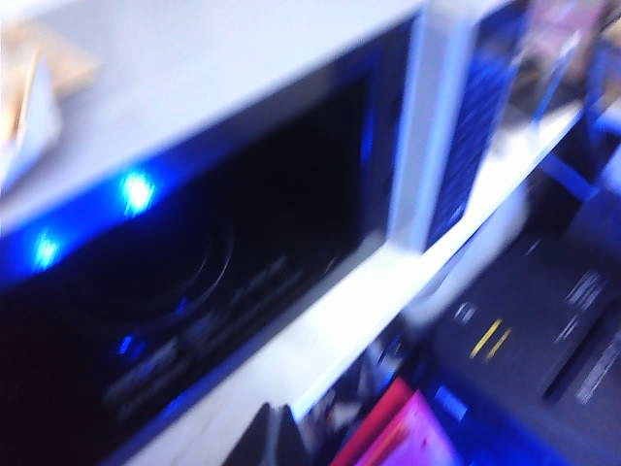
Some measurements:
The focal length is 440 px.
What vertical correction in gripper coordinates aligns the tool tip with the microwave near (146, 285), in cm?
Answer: Move 15.3 cm down.
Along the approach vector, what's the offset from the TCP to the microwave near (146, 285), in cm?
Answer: Something like 25.8 cm.
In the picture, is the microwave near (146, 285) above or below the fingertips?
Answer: In the picture, the microwave near (146, 285) is above the fingertips.
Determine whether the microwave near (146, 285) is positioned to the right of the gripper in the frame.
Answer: no
